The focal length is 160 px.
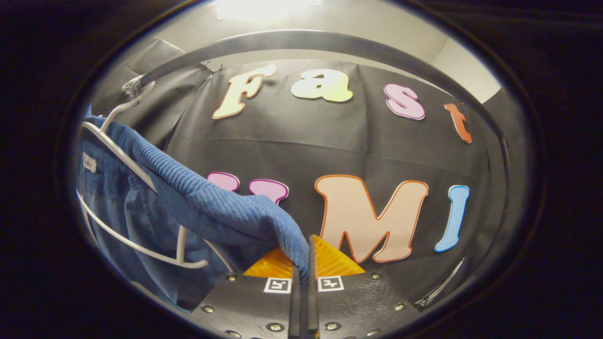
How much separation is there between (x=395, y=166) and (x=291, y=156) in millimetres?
319

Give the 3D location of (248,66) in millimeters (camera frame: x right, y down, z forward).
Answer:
(-341, -766, 669)

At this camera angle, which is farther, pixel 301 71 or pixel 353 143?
pixel 301 71

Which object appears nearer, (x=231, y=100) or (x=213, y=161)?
(x=213, y=161)

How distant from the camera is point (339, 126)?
0.46m

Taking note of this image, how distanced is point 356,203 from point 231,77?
95.4cm

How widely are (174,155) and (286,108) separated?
567mm

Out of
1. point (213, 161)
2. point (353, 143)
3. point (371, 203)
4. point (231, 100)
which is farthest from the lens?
point (231, 100)

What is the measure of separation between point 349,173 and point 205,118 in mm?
673

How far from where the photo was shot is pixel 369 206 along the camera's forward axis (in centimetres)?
36.5

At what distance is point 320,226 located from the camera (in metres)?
0.38

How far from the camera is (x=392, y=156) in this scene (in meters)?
0.41

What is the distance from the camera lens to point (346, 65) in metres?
0.58

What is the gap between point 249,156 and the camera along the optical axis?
46.5cm

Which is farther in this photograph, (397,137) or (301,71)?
(301,71)

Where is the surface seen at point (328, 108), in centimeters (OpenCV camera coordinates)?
(9.2, -26.1, 48.6)

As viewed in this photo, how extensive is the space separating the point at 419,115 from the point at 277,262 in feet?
2.42

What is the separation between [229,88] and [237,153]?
0.47 metres

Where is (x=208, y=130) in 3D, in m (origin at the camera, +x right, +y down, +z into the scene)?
(-0.401, -0.209, 0.528)

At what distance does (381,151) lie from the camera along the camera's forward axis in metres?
0.42

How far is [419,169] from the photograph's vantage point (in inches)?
15.14

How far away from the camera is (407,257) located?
337mm

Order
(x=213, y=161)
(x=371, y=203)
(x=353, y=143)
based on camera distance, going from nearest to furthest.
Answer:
1. (x=371, y=203)
2. (x=353, y=143)
3. (x=213, y=161)
